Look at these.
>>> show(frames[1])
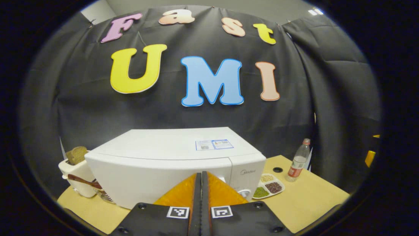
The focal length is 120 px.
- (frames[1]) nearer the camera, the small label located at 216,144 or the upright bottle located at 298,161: the small label
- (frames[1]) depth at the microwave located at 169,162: 20 cm
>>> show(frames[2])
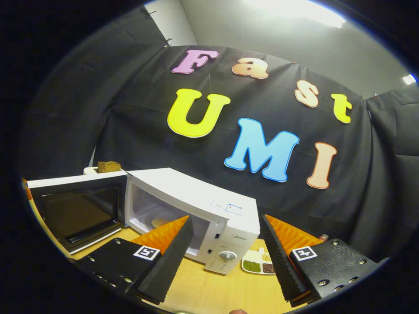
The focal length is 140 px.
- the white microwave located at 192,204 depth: 31 cm
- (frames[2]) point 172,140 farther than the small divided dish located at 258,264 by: 43 cm
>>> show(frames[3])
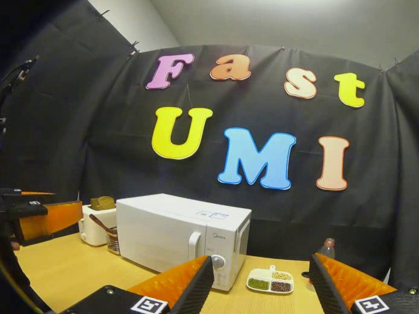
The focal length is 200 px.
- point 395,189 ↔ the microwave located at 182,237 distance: 93 cm
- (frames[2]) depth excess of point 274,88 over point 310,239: 60 cm
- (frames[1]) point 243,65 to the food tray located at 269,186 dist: 77 cm
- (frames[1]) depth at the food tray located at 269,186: 39 cm
